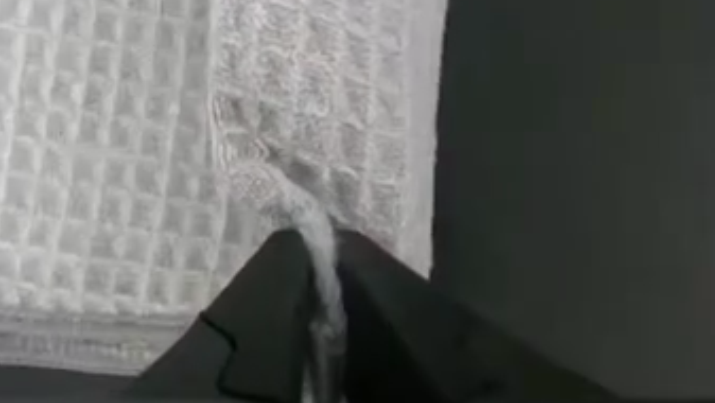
### Depth estimate for the spot at pixel column 586, row 289, please. Use cm.
17.6cm

### Estimate the distance that separates the spot at pixel column 285, row 121 and the spot at pixel column 436, row 261. Use cm.
6.6cm

### what depth is the spot at pixel column 285, row 121 at
Use cm.
11.4cm

### How distant is the spot at pixel column 586, row 289 from the spot at pixel column 111, row 141 in cm?
11.7cm

### The spot at pixel column 111, row 43 or the spot at pixel column 436, row 261: which one is farther away from the camera?
the spot at pixel column 436, row 261

### Estimate the distance between the camera and the spot at pixel column 73, row 266. Use cm.
13.5cm

### Distance, the spot at pixel column 493, row 100 to the spot at pixel column 111, row 43 in cm?
8.9cm

### Camera-to-spot at pixel column 493, row 100 range in cm?
16.6cm

